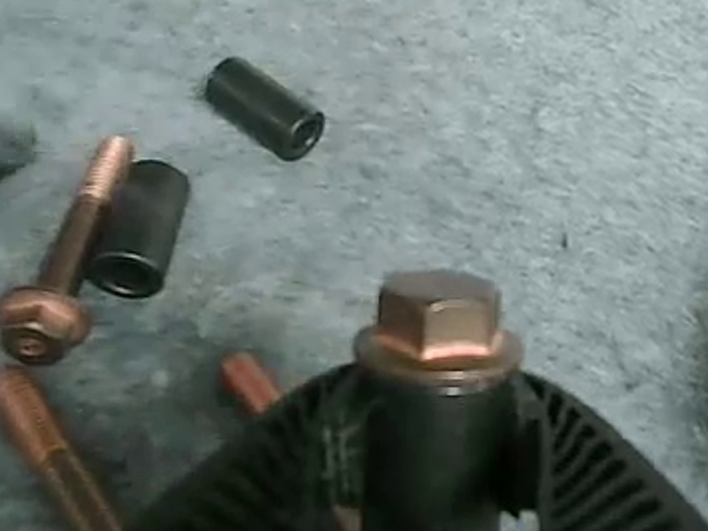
To crop the copper bolt at (30,424) out of the photo while keeping the copper-coloured bolt at (44,320), which edge should you trim from: bottom or top?
bottom
Which side of the photo, top or bottom, should a crop start from so that the copper-coloured bolt at (44,320) disappears before the copper bolt at (30,424)?
top
